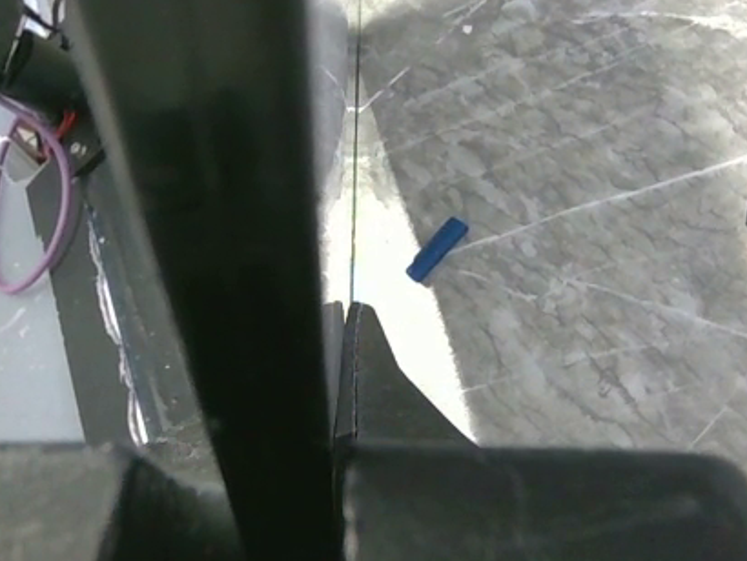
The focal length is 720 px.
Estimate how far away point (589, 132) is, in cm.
37.1
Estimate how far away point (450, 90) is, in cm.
42.8
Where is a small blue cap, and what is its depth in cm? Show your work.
Location: (438, 250)
Endpoints: (410, 277), (461, 222)
Span in pixels = √((461 - 410)² + (277 - 222)²) = 75 px
Real span ≈ 4.1 cm
Distance = focal length · real span / span in pixels = 720 · 4.1 / 75 = 39.4 cm
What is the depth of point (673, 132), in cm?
34.7
